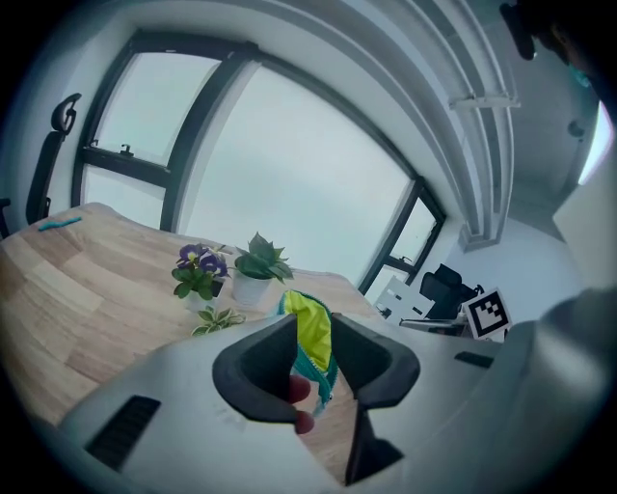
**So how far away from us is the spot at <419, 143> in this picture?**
0.758 metres.

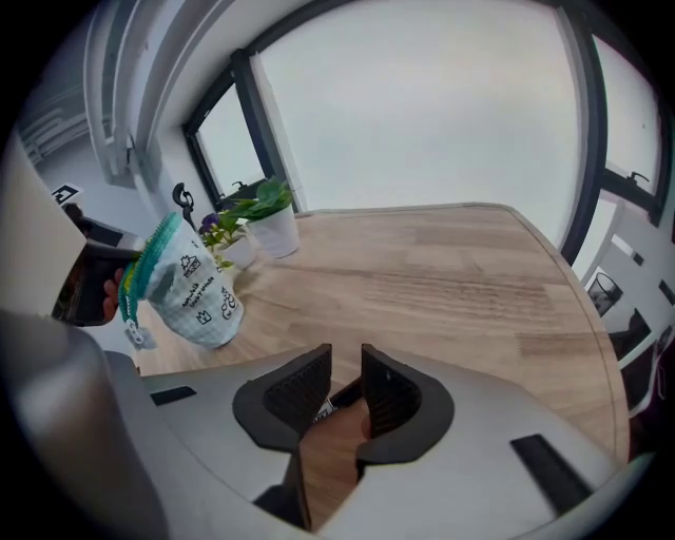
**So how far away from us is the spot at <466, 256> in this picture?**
0.202 metres.

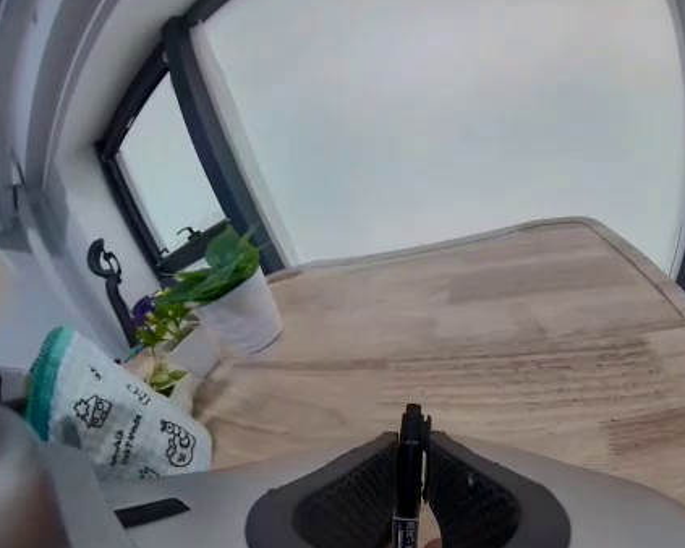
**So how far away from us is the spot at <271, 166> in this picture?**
0.962 metres.

